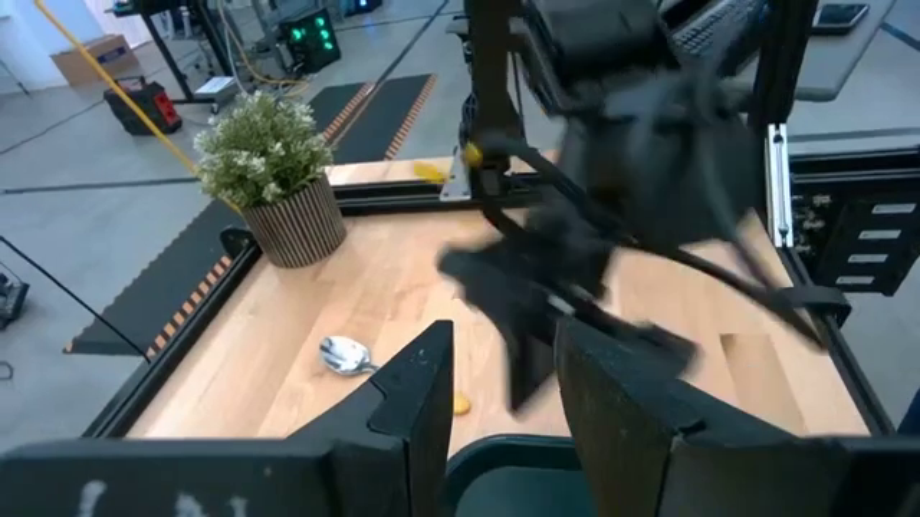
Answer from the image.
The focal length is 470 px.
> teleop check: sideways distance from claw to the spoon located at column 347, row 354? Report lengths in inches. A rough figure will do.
6 in left
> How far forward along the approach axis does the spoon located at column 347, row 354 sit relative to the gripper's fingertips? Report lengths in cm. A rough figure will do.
36 cm
